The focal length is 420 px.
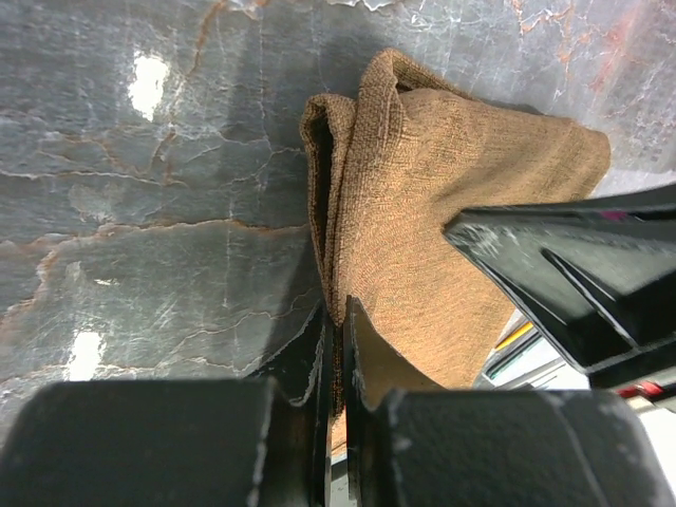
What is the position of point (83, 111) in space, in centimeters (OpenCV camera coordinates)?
(-5.9, -3.3, 9.3)

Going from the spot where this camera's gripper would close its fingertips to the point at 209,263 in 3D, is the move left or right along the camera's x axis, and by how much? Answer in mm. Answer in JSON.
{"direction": "left", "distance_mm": 43}

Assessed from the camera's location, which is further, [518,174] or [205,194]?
[518,174]

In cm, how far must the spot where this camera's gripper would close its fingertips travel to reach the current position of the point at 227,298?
4.1

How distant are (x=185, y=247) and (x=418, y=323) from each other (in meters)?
0.153

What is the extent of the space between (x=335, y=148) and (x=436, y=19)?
0.067 meters

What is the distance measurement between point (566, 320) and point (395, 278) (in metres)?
0.076

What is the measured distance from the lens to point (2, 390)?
0.115 m

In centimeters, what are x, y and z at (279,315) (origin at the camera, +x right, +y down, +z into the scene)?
(-2.7, 2.5, 17.4)

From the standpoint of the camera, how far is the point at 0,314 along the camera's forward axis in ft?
0.341

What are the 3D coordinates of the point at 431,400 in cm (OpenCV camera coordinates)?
(0.7, 1.2, 3.3)

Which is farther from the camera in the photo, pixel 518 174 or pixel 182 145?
pixel 518 174

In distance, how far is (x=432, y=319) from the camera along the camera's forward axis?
249 millimetres

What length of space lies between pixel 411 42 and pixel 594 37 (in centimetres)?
14.3

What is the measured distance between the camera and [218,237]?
5.28 inches

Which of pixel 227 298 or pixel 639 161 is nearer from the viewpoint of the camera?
pixel 227 298

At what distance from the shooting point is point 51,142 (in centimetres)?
9.2

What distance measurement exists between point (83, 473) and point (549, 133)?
9.07 inches

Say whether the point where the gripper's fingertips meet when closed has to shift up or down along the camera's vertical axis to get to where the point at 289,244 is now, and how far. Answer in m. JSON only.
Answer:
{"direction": "up", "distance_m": 0.023}

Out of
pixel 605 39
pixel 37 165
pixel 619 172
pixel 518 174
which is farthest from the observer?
pixel 619 172

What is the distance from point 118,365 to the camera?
0.135 meters

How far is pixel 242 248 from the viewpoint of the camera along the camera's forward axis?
0.143 m

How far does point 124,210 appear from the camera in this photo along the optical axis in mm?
110

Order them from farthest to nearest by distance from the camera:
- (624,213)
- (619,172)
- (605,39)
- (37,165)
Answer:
(619,172) > (605,39) > (624,213) > (37,165)

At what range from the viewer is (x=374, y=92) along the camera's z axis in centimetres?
12.4

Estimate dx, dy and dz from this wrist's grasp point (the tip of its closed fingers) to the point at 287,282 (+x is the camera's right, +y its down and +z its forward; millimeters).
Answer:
(-21, -8, 17)

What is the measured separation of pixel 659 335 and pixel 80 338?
0.623 ft
